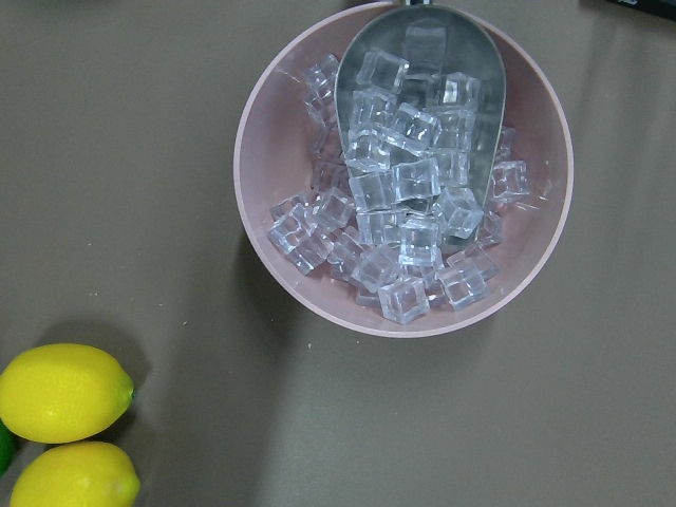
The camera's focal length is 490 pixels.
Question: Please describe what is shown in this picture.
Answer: The picture shows, from above, a round container holding clear ice-like cubes and a scoop, with two lemon-like fruits at the lower left of a plain surface.

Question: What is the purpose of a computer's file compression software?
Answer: File compression software reduces the amount of storage space that files occupy.

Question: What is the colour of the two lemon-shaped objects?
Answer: The two lemon-shaped objects are yellow.

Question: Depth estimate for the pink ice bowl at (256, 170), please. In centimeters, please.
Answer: 31.2

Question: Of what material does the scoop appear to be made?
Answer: Grey metal

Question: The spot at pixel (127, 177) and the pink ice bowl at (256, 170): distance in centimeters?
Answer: 13.6

